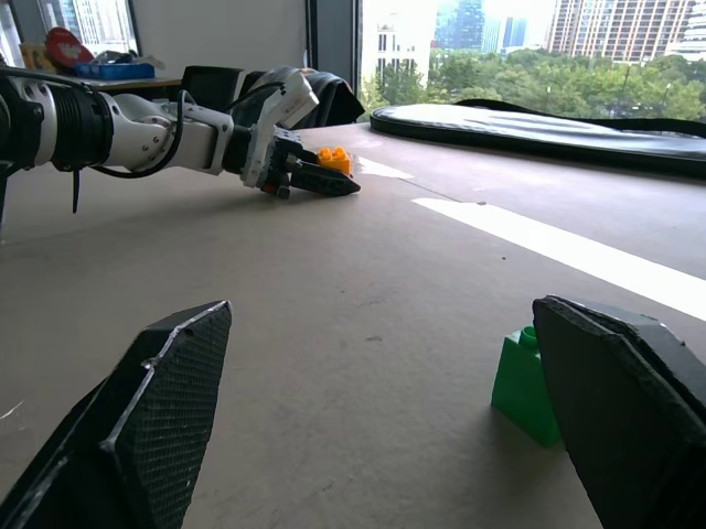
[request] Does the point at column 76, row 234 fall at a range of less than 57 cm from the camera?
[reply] Yes.
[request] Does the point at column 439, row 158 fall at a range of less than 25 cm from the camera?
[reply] No.
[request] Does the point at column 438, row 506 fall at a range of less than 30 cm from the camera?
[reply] Yes.
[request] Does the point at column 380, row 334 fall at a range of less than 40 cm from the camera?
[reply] Yes.
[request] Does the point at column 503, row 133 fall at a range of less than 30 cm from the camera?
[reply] No.
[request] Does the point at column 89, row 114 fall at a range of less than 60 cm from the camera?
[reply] Yes.
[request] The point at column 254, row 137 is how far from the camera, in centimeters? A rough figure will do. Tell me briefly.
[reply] The depth is 43 cm.
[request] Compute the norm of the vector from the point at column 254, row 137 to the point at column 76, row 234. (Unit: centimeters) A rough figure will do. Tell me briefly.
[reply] 18 cm
